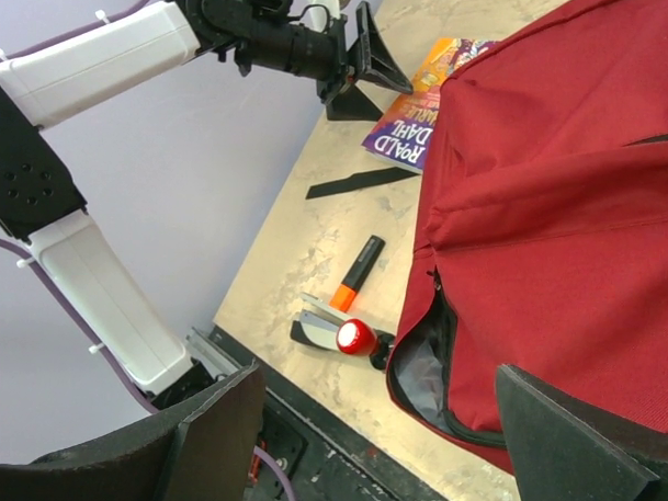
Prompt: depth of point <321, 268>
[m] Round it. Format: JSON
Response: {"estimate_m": 0.67}

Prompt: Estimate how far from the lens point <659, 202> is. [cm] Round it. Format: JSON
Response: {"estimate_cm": 29}

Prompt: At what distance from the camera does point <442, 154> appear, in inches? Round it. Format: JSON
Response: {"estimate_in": 19}

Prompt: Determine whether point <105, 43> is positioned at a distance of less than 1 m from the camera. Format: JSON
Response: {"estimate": true}

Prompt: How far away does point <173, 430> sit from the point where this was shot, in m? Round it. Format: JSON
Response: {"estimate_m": 0.09}

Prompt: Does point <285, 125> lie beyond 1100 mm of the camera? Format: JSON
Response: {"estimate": false}

